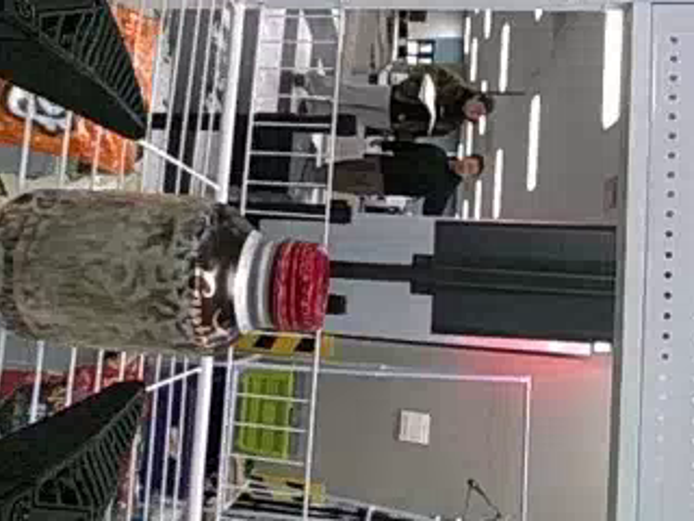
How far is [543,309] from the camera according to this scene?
1279mm

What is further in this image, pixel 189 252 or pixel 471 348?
pixel 471 348

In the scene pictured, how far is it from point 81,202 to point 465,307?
1214 millimetres

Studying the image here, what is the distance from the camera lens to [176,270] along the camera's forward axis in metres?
0.16

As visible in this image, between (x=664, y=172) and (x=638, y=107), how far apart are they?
56 millimetres

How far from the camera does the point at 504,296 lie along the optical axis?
4.228ft

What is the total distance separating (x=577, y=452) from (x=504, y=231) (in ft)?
3.79

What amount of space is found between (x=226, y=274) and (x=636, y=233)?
34.2cm

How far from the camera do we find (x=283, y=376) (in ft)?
5.66

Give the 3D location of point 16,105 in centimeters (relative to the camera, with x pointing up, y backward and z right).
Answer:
(12.9, -37.8, -27.5)

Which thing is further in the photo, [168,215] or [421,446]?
[421,446]

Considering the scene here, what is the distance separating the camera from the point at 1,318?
177mm

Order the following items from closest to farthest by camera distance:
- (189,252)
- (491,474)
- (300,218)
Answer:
(189,252) → (300,218) → (491,474)

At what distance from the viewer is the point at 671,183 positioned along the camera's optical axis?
0.38 m

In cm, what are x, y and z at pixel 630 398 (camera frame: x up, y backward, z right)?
(-10.7, -36.8, 21.9)

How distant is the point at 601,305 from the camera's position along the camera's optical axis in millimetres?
1261

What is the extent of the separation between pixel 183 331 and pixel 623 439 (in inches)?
13.99

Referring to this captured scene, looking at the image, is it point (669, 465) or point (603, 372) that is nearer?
point (669, 465)

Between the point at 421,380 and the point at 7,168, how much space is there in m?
1.75

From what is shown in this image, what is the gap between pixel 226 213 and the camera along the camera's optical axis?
18.5 centimetres

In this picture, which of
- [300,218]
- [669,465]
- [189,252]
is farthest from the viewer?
[300,218]

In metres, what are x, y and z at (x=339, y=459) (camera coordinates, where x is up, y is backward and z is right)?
(-0.823, -1.945, -0.033)

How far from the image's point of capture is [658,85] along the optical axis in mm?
381
